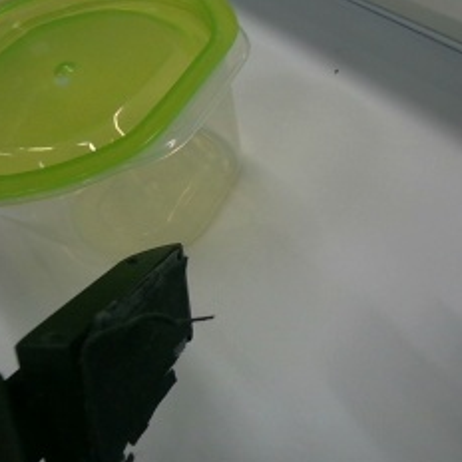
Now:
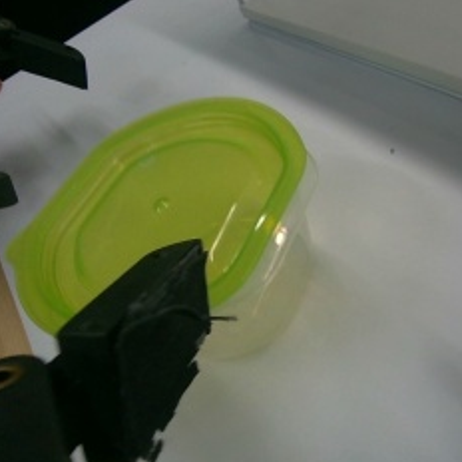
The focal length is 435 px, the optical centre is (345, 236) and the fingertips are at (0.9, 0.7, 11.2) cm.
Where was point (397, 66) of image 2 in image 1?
out of view
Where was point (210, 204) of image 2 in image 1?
[124, 73]
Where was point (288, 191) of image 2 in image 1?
[212, 61]
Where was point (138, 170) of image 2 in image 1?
[43, 35]
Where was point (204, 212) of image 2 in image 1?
[115, 80]
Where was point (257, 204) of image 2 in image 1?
[177, 76]
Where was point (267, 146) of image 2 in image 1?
[196, 22]
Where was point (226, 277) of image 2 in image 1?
[125, 141]
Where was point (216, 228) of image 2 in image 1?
[126, 95]
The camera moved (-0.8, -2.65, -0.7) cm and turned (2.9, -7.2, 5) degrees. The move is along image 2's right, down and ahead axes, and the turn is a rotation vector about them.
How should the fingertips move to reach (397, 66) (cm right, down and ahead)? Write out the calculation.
Same point in image 1: out of view, so can't triangulate
Depth ≈ 24.3 cm
Right of the camera = (x - centre x) · depth / focal length = (397 - 345) · 24.3 / 435 = 2.9 cm
Down from the camera = (y - centre y) · depth / focal length = (66 - 236) · 24.3 / 435 = -9.5 cm
Offset = (right, down, depth) - fingertips = (2.9, -9.5, 24.3) - (0.9, 0.7, 11.2) = (2.0, -10.2, 13.1) cm
Between the fingers? no
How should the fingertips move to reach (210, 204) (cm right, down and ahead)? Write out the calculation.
Same point in image 1: (124, 73)
Lens distortion: small
Corrected for the turn = (124, 73) rotated by (-2.9, 7.2, -5) degrees = (181, 122)
Parallax in y = 122 - 204 = -82 px
Pixels from centre = 122 - 236 = -114 px
Depth = (focal length · move down - pixels from centre · move ahead) / parallax = (435 · (-2.65) - (-114) · (-0.7)) / (-82) = (-1152.75 - 79.8) / (-82) = -1232.55 / (-82) = 15.0 cm
Right of the camera = (x - centre x) · depth / focal length = (210 - 345) · 15.0 / 435 = -4.7 cm
Down from the camera = (y - centre y) · depth / focal length = (204 - 236) · 15.0 / 435 = -1.1 cm
Offset = (right, down, depth) - fingertips = (-4.7, -1.1, 15.0) - (0.9, 0.7, 11.2) = (-5.6, -1.8, 3.8) cm
Between the fingers? no
